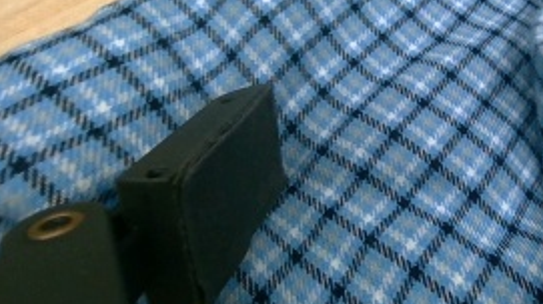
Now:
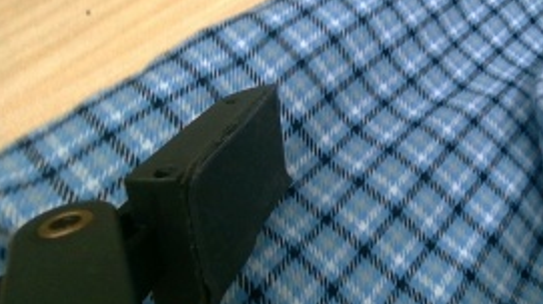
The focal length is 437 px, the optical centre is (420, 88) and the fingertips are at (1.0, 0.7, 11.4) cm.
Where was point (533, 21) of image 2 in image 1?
out of view
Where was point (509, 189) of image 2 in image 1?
[511, 158]
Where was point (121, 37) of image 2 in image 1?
out of view
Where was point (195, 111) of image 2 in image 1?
[158, 74]
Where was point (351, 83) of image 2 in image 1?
[318, 41]
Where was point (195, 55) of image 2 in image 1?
[152, 11]
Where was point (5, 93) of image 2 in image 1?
out of view
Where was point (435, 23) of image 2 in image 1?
out of view
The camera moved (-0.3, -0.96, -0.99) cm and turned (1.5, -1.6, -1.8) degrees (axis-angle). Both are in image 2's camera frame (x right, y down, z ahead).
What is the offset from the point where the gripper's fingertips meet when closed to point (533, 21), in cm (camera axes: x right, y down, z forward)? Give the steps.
Match in image 1: out of view, so can't triangulate
Depth ≈ 15.0 cm
Right of the camera = (x − centre x) × depth / focal length = (533 − 420) × 15.0 / 437 = 3.9 cm
Down from the camera = (y − centre y) × depth / focal length = (21 − 88) × 15.0 / 437 = -2.3 cm
From the fingertips = (right, down, depth) − fingertips = (3.9, -2.3, 15.0) − (1.0, 0.7, 11.4) = (2.9, -3.0, 3.6) cm
Is that point where the fingertips would close? no
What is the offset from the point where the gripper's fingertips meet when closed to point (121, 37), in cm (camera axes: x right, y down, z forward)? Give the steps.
Match in image 1: out of view, so can't triangulate
Depth ≈ 13.0 cm
Right of the camera = (x − centre x) × depth / focal length = (121 − 420) × 13.0 / 437 = -8.9 cm
Down from the camera = (y − centre y) × depth / focal length = (37 − 88) × 13.0 / 437 = -1.5 cm
From the fingertips = (right, down, depth) − fingertips = (-8.9, -1.5, 13.0) − (1.0, 0.7, 11.4) = (-9.9, -2.2, 1.6) cm
Is that point where the fingertips would close? no
